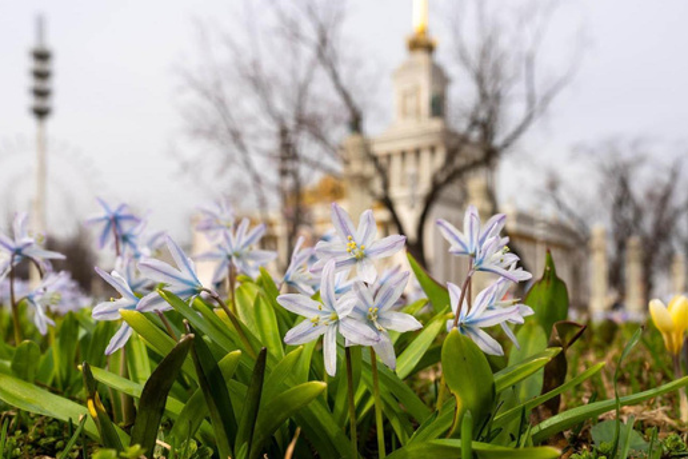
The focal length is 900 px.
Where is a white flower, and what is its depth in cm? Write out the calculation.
Location: (327, 319)
Opposite edges: (290, 294), (372, 344)
Size in the image = √((372 − 290)² + (344 − 294)²) = 96 px
Actual size ≈ 3.4 cm
Depth = focal length × actual size ÷ size in the image = 900 × 3.4 ÷ 96 = 31.9 cm
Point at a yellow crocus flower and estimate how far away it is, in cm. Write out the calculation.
Location: (674, 319)
Opposite edges: (668, 351), (679, 295)
Size in the image = √((679 − 668)² + (351 − 295)²) = 57 px
Actual size ≈ 2.8 cm
Depth = focal length × actual size ÷ size in the image = 900 × 2.8 ÷ 57 = 44.2 cm
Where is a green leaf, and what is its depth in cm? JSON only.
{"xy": [602, 408], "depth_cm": 34.7}
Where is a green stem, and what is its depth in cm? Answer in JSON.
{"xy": [378, 410], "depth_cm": 34.1}
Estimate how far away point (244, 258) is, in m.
0.449
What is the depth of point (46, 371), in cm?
48.6
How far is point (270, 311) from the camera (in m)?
0.407
